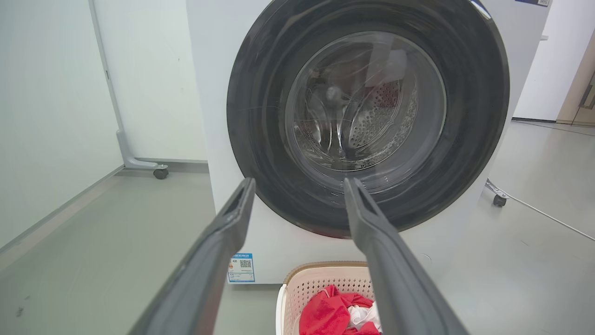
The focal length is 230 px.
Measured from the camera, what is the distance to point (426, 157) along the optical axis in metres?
0.444

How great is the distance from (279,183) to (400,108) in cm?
26.6

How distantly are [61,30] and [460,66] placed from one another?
1164 mm

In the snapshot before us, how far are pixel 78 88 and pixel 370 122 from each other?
106.8 cm

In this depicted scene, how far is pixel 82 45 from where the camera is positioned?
2.642ft

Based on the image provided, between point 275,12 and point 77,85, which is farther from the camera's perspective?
point 77,85

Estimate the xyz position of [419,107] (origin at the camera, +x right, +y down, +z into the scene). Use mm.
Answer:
(224, -126, 413)

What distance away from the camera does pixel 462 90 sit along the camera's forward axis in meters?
0.369

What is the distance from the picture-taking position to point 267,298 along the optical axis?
0.582 m

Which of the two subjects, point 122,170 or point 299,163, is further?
point 122,170

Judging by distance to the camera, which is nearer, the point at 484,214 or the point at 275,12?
the point at 275,12

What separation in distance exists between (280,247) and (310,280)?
0.328 feet

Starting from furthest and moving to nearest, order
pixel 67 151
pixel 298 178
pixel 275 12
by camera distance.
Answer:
pixel 67 151, pixel 298 178, pixel 275 12

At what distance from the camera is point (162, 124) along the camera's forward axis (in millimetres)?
1083

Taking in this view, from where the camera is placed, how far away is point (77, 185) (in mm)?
879

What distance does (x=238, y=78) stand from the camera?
1.147 feet

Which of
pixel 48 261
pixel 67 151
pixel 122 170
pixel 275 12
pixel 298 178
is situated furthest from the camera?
pixel 122 170

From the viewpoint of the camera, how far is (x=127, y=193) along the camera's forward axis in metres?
0.946

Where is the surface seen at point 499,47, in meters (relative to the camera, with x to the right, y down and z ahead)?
(0.304, -0.194, 0.325)

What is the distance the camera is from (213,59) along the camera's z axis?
35.6 centimetres

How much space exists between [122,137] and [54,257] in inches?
25.43

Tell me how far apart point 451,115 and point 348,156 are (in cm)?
19.6

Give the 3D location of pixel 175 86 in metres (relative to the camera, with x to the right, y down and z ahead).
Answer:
(-0.542, -0.401, 1.001)
